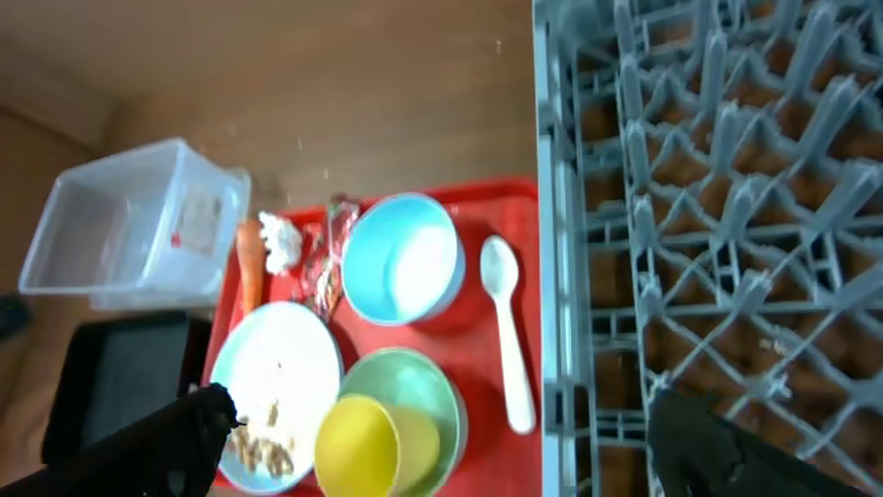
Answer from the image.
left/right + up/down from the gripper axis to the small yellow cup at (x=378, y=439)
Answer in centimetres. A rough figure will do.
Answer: The gripper should go 5 cm left and 20 cm down.
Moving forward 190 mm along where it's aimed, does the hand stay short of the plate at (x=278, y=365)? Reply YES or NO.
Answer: YES.
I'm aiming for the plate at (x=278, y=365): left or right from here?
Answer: That's left.
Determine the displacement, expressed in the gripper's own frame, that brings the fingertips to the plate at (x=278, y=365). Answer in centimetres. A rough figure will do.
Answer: The TCP reaches the plate at (x=278, y=365) after a tool-frame translation of 17 cm left, 24 cm down and 31 cm forward.
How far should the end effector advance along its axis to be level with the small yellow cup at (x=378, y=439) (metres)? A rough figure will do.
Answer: Roughly 0.18 m.
